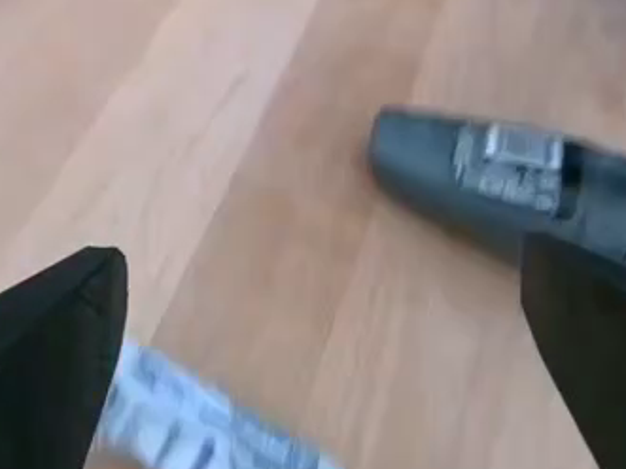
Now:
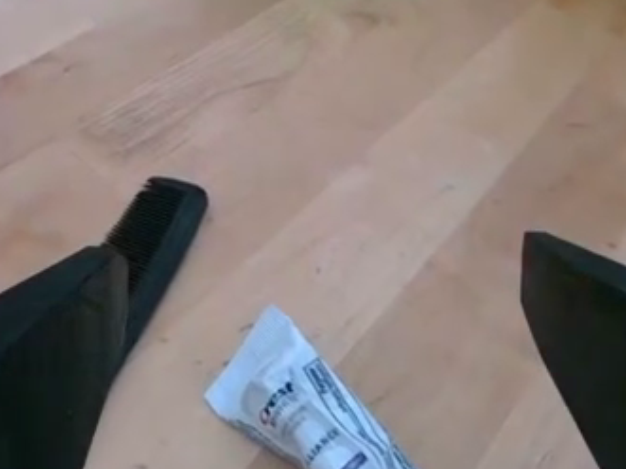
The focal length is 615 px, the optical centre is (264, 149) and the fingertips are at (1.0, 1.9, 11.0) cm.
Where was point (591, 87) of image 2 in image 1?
out of view
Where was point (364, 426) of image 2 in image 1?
[204, 403]
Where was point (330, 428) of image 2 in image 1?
[170, 424]
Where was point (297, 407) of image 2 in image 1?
[129, 415]
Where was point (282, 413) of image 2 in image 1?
[114, 425]
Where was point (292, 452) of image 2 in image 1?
[132, 456]
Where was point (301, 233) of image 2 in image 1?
[84, 176]
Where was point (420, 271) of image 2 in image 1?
[228, 189]
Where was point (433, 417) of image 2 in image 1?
[262, 355]
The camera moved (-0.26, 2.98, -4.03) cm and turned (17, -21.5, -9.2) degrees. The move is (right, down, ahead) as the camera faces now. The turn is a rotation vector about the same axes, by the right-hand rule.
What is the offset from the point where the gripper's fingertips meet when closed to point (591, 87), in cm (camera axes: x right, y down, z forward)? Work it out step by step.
Same point in image 1: out of view, so can't triangulate
Depth ≈ 29.0 cm
Right of the camera = (x - centre x) × depth / focal length = (591 - 264) × 29.0 / 615 = 15.4 cm
Down from the camera = (y - centre y) × depth / focal length = (87 - 149) × 29.0 / 615 = -2.9 cm
Offset = (right, down, depth) - fingertips = (15.4, -2.9, 29.0) - (1.0, 1.9, 11.0) = (14.4, -4.8, 18.0) cm
Between the fingers? no
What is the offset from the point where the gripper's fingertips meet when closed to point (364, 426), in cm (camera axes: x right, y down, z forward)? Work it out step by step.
Same point in image 1: (204, 403)
Lens distortion: small
With the camera's turn undone = (204, 403) rotated by (-17, 21.5, 9.2) degrees = (384, 669)
Shift in y = 669 - 426 = 243 px
Pixels from centre = 669 - 149 = 520 px
Depth = (focal length × move down - pixels from centre × move ahead) / shift = (615 × 2.98 - 520 × (-4.03)) / 243 = (1832.7 - (-2095.6)) / 243 = 3928.3 / 243 = 16.2 cm
Right of the camera = (x - centre x) × depth / focal length = (364 - 264) × 16.2 / 615 = 2.6 cm
Down from the camera = (y - centre y) × depth / focal length = (426 - 149) × 16.2 / 615 = 7.3 cm
Offset = (right, down, depth) - fingertips = (2.6, 7.3, 16.2) - (1.0, 1.9, 11.0) = (1.6, 5.4, 5.2) cm
Between the fingers? no
